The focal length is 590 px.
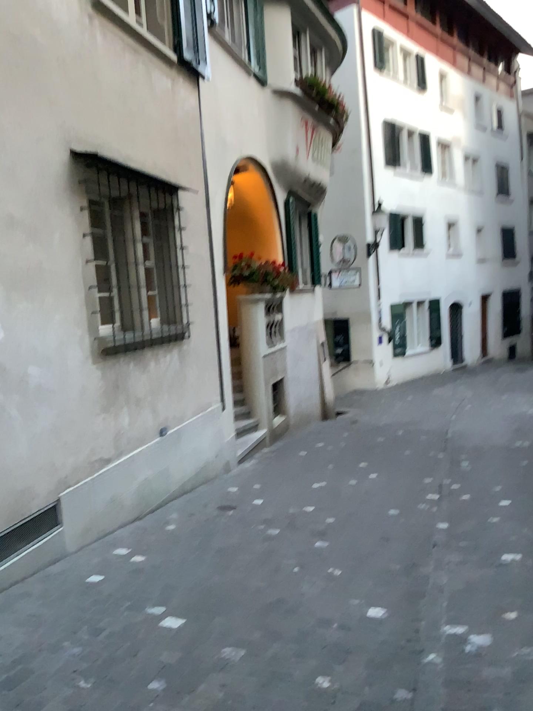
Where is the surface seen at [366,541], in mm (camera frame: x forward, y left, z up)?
(4375, -748, -1433)

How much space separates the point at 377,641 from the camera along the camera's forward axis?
284 centimetres

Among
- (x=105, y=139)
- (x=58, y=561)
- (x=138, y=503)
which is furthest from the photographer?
(x=138, y=503)

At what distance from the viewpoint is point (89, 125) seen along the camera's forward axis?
174 inches

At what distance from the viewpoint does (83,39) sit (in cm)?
444

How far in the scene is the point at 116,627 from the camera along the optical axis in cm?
293

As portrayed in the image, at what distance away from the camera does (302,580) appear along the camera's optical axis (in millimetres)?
3596

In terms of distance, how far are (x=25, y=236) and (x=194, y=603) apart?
2402mm

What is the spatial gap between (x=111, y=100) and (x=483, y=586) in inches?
173

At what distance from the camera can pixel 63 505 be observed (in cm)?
397

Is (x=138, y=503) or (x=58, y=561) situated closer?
(x=58, y=561)

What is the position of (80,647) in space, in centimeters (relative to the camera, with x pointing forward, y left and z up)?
(273, 85, -138)

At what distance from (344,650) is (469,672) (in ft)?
1.80

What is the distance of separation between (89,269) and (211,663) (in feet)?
9.24

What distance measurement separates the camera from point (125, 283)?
477 cm

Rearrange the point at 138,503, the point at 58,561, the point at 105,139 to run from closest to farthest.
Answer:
the point at 58,561 < the point at 105,139 < the point at 138,503

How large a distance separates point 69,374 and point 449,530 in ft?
10.2

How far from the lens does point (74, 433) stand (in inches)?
163

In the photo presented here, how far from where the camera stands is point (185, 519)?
4848 millimetres

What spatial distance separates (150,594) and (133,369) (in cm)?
207

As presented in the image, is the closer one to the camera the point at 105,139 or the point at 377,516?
the point at 105,139

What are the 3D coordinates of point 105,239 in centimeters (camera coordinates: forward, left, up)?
(455, 123, 84)

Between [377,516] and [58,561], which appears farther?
[377,516]
